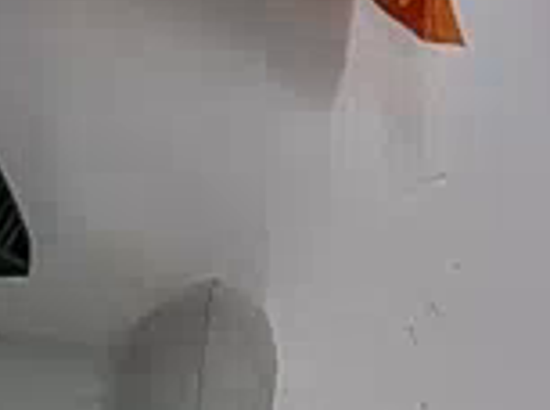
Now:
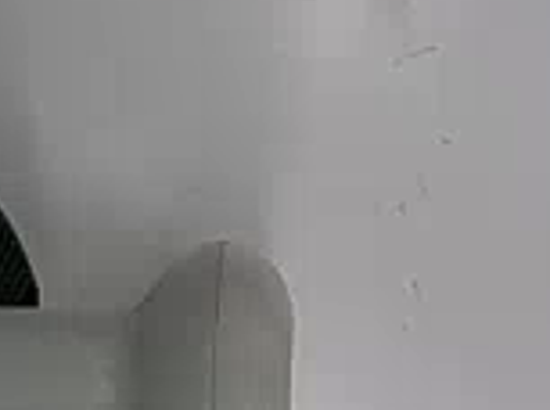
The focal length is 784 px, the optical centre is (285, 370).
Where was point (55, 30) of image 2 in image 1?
[69, 165]
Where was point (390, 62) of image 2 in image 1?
[401, 189]
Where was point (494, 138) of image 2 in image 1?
[507, 261]
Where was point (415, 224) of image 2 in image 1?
[426, 347]
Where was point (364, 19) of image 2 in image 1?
[377, 149]
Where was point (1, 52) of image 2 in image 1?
[15, 186]
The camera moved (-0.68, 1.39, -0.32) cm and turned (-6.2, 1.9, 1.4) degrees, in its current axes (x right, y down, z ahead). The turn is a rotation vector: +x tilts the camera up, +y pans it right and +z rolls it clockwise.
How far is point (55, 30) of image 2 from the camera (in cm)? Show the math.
In image 1: (69, 165)
Lens distortion: small
With the camera's turn undone = (69, 165) rotated by (6.2, -1.9, -1.4) degrees = (26, 75)
Parallax in y = 75 − 30 = 45 px
Pixels from centre = 75 − 370 = -295 px
Depth = (focal length × move down − pixels from centre × move ahead) / parallax = (784 × 1.39 − (-295) × (-0.32)) / 45 = (1089.76 − 94.4) / 45 = 995.36 / 45 = 22.1 cm
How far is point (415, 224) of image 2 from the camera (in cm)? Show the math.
In image 1: (426, 347)
Lens distortion: small
With the camera's turn undone = (426, 347) rotated by (6.2, -1.9, -1.4) degrees = (399, 259)
Parallax in y = 259 − 224 = 35 px
Pixels from centre = 259 − 370 = -111 px
Depth = (focal length × move down − pixels from centre × move ahead) / parallax = (784 × 1.39 − (-111) × (-0.32)) / 35 = (1089.76 − 35.52) / 35 = 1054.24 / 35 = 30.1 cm
